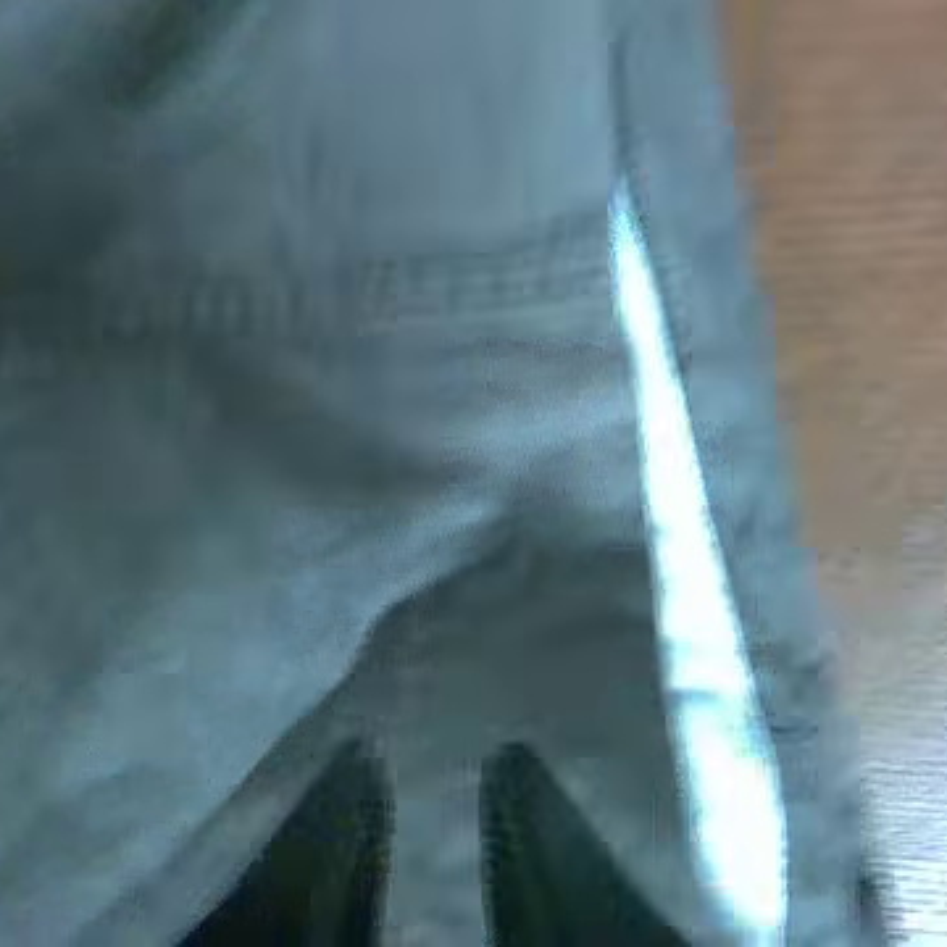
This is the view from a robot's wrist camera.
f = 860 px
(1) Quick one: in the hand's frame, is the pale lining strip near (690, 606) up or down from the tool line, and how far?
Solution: 0.027m down
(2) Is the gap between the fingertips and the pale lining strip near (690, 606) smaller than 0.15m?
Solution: yes
